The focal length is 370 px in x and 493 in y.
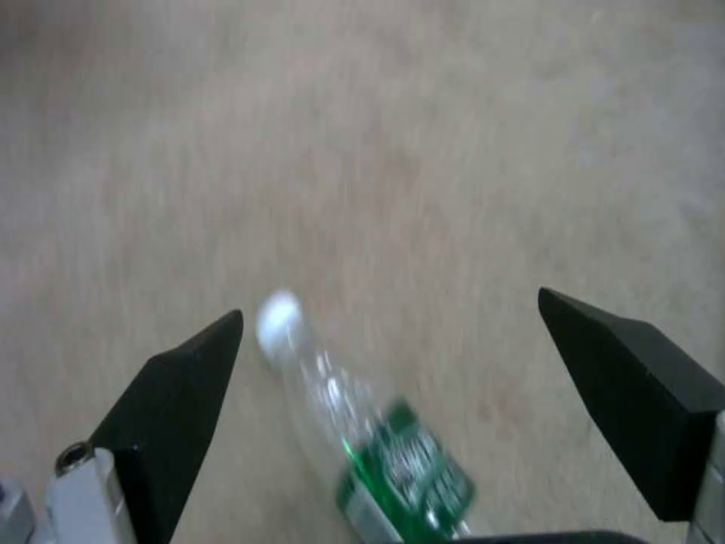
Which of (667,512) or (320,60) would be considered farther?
(320,60)

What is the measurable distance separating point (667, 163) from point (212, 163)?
598mm

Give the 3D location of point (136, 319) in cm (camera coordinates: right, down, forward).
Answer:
(-16.4, 2.8, 26.7)

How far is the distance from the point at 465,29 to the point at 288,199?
0.43 meters

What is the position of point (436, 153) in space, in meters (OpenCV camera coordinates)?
(0.086, -0.100, 0.431)

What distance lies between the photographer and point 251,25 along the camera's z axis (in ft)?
1.61

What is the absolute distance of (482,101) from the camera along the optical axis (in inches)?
19.97

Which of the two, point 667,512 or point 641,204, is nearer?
point 667,512

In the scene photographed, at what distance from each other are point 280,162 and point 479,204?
0.21 m

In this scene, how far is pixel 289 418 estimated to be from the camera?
255mm

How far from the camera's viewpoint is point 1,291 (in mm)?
259

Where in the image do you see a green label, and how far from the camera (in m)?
(411, 476), 0.191 m

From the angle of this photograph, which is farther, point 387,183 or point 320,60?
point 320,60

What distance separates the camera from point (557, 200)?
0.43 m

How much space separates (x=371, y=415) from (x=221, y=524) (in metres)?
0.10

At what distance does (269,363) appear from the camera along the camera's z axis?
0.884 feet

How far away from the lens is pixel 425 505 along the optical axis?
18.6cm

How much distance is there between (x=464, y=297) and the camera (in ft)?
1.10
